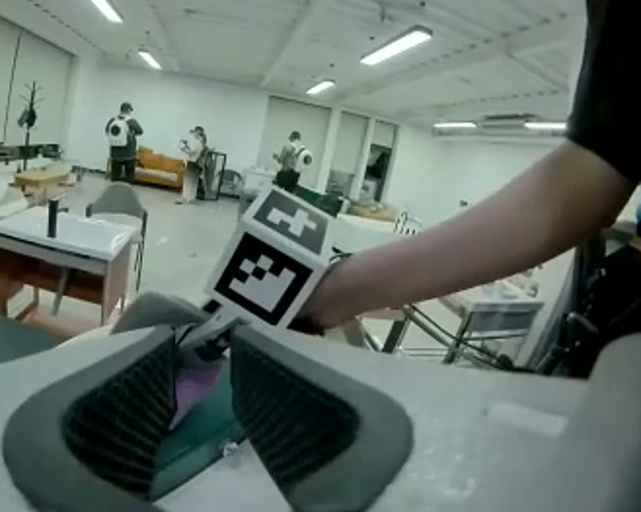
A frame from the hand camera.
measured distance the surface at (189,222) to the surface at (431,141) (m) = 4.63
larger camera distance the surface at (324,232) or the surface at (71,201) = surface at (71,201)
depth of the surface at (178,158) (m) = 4.39
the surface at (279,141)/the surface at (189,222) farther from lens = surface at (279,141)
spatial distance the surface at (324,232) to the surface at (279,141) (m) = 5.04
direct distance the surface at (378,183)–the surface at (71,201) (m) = 5.17
